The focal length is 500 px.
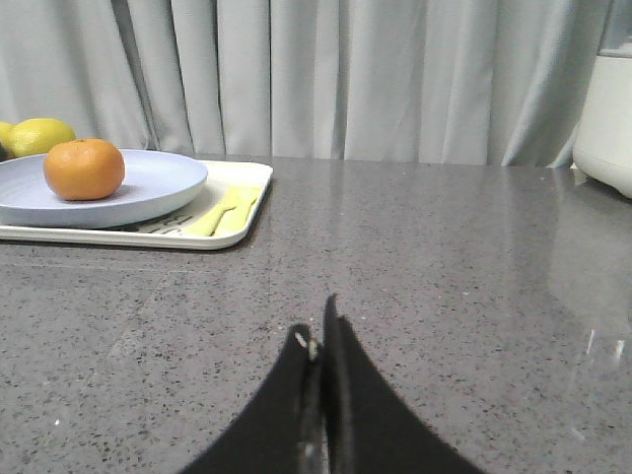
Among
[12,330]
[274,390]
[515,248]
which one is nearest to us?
[274,390]

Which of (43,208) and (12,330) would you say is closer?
(12,330)

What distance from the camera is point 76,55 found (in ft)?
2.36

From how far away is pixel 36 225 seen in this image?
416mm

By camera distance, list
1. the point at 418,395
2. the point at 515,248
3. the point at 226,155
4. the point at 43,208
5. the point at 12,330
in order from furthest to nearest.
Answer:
the point at 226,155 → the point at 515,248 → the point at 43,208 → the point at 12,330 → the point at 418,395

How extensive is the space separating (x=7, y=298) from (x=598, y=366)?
372 millimetres

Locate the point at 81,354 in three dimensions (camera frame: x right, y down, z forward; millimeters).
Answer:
(-131, 66, 283)

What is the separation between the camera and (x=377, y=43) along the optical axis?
27.08 inches

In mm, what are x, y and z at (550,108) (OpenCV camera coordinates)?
(334, -184, 716)

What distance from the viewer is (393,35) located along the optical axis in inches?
27.01

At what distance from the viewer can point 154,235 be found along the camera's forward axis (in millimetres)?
408

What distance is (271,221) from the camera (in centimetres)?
49.6

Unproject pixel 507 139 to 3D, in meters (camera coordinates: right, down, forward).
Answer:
(0.285, -0.145, 0.746)

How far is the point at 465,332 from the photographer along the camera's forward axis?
32.1cm

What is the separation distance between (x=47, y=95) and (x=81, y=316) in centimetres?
55.5

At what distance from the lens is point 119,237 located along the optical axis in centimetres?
41.0

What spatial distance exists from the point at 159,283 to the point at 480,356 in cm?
22.3

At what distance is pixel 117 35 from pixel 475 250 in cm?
56.3

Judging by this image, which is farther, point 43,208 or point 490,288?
point 43,208

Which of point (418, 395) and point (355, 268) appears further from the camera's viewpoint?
point (355, 268)

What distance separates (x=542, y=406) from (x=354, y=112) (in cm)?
54.8

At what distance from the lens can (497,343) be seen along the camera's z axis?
1.021 feet

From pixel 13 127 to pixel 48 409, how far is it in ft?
1.58
